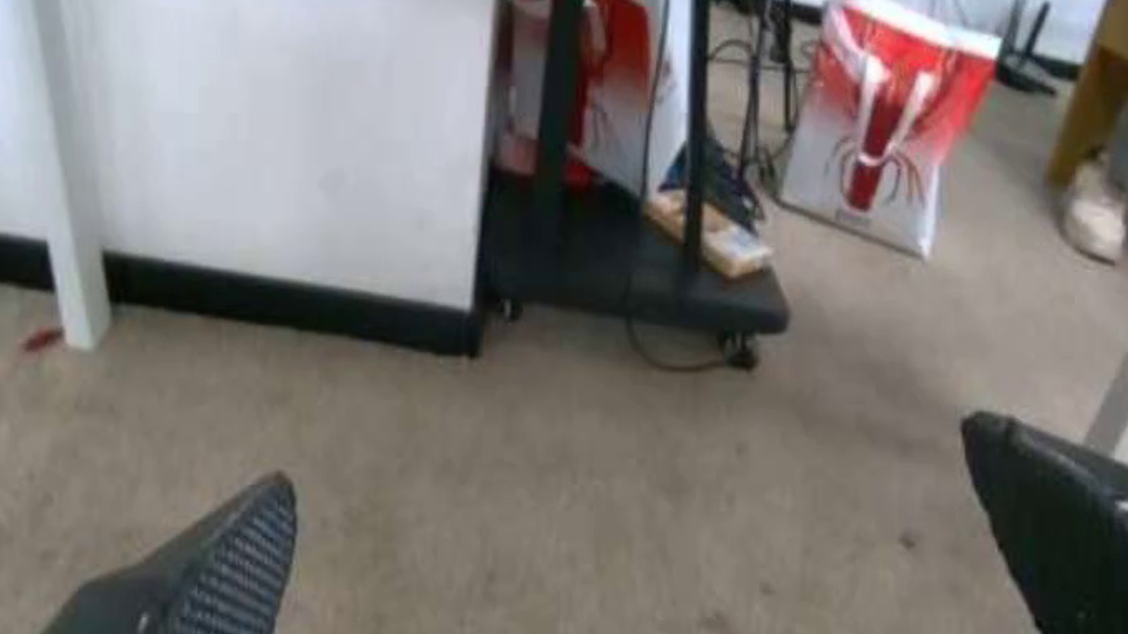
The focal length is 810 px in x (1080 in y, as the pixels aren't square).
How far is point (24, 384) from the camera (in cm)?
82.6
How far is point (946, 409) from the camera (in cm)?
112.5
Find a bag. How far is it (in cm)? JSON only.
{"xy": [902, 78], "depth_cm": 138.0}
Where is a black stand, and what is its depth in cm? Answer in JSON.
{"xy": [575, 248], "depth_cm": 108.4}
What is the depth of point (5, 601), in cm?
64.8
